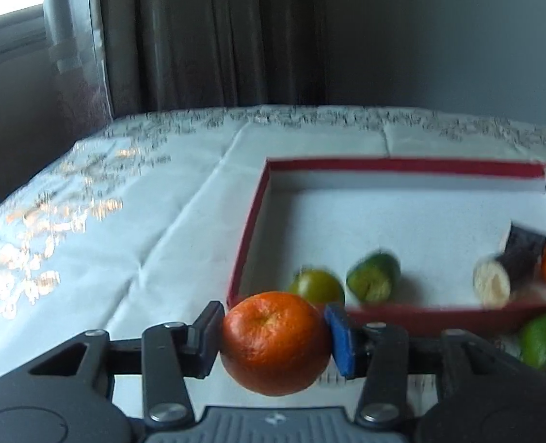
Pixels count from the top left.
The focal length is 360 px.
Measured point to point, the large orange tangerine near <277, 343> and pixel <336, 60> are 1268 millimetres apart.
From the viewpoint of this photo, the green tomato near <317, 286> is 201 millimetres away.
The scene depth at the large orange tangerine near <277, 343> is 111 millimetres.
The distance from pixel <152, 166> to the red box near <431, 317> is 365 millimetres.
Comparing the red box near <431, 317> with pixel <329, 104>, the object at greater depth is pixel <329, 104>.
The distance from the camera to pixel <336, 60> is 1195 millimetres.
Along the camera's viewing axis, pixel <160, 413> is 62 millimetres out.
The range from the camera to pixel <90, 147> is 524 millimetres.
